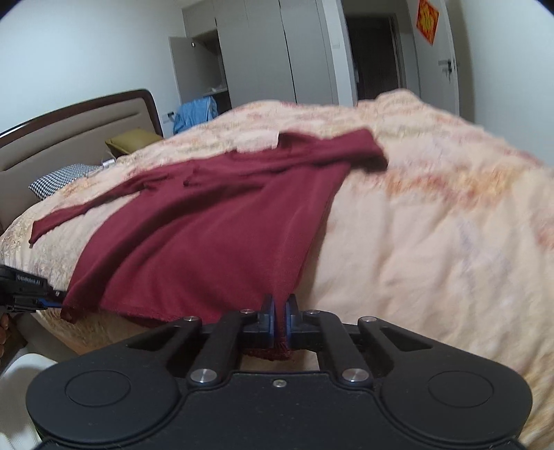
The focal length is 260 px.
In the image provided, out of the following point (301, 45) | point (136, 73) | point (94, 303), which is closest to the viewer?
point (94, 303)

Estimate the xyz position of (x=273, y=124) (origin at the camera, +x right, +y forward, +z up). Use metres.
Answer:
(-0.029, 1.038, 0.492)

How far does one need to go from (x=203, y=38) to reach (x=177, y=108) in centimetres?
114.9

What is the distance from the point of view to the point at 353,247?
21.4 centimetres

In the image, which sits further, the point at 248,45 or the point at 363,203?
the point at 248,45

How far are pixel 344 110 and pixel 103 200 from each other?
1133 millimetres

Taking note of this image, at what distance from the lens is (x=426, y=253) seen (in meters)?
0.192

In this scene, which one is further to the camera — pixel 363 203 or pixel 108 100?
pixel 108 100

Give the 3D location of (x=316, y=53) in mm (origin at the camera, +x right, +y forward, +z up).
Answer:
(396, 2264, 2002)

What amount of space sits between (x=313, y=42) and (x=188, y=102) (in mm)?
1535

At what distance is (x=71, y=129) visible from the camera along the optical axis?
1224 millimetres

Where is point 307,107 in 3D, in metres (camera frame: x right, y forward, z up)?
(0.186, 1.565, 0.875)

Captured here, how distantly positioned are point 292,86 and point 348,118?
212.3 centimetres

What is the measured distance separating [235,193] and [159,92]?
2.721 meters

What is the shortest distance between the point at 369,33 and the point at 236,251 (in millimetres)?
4546

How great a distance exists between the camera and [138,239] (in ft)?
0.896

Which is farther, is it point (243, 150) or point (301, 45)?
point (301, 45)

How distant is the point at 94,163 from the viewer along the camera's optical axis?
4.661 feet

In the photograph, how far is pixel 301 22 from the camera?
2.087m

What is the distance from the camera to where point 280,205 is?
283mm

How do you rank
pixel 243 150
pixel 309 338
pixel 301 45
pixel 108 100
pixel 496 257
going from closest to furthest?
pixel 309 338, pixel 496 257, pixel 243 150, pixel 108 100, pixel 301 45

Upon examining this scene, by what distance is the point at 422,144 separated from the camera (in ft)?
1.381

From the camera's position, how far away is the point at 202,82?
282.8 centimetres
